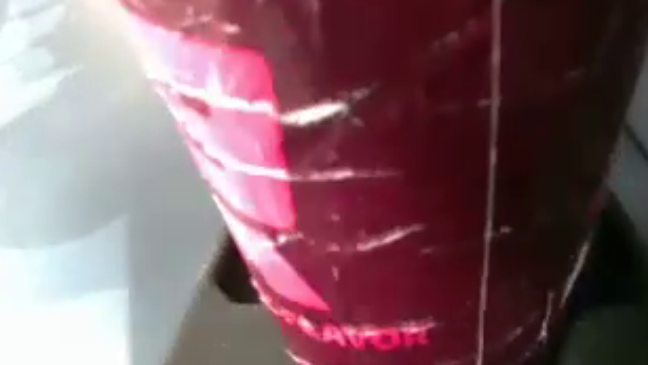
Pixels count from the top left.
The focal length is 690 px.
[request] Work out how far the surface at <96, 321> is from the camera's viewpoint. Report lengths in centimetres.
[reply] About 19.7 cm.
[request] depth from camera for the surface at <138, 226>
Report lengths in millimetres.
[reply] Somewhere near 215 mm.
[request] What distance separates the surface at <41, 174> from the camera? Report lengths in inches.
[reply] That's 9.1 in.
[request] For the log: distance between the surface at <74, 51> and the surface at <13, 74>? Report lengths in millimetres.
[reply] About 23 mm.
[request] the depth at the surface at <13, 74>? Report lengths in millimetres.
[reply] 259 mm from the camera.
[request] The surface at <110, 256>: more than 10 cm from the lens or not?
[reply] yes
